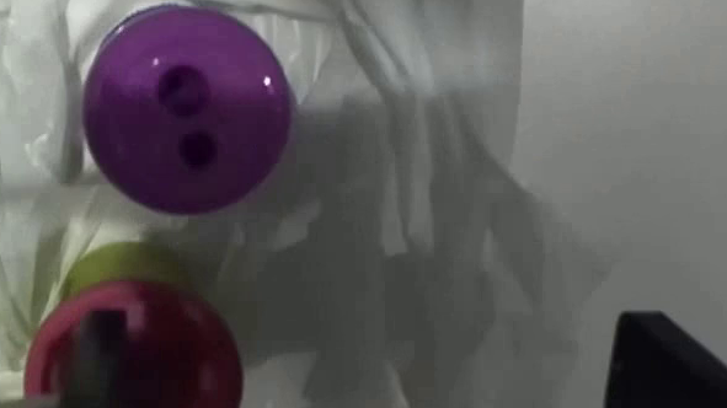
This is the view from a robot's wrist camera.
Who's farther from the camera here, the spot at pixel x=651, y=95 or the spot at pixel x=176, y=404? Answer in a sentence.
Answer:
That's the spot at pixel x=651, y=95.
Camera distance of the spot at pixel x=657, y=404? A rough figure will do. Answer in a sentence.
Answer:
It's roughly 15 centimetres from the lens.
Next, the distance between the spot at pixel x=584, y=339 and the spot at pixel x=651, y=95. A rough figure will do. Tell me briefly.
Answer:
Around 8 centimetres, point to point.
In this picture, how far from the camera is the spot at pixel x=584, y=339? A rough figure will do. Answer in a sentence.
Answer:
It's roughly 30 centimetres from the lens.
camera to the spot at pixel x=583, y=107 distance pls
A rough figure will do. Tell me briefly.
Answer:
About 28 centimetres from the camera.
